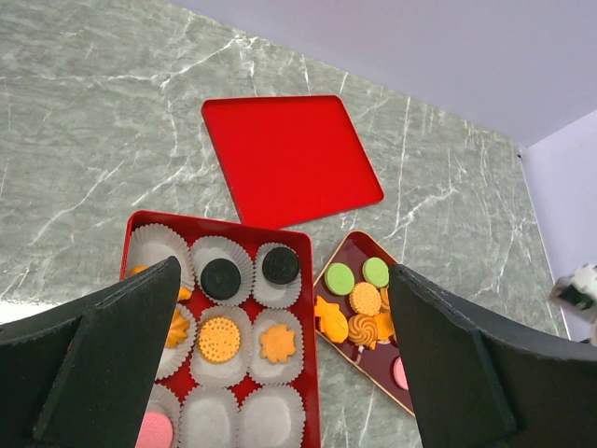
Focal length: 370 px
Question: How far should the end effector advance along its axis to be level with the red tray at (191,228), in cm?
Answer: 17.0 cm

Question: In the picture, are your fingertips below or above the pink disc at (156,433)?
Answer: above

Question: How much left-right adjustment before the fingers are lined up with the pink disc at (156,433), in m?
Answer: left by 0.122 m

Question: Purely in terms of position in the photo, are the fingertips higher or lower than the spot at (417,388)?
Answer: higher

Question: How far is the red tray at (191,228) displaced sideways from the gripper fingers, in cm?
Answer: left by 11.2 cm

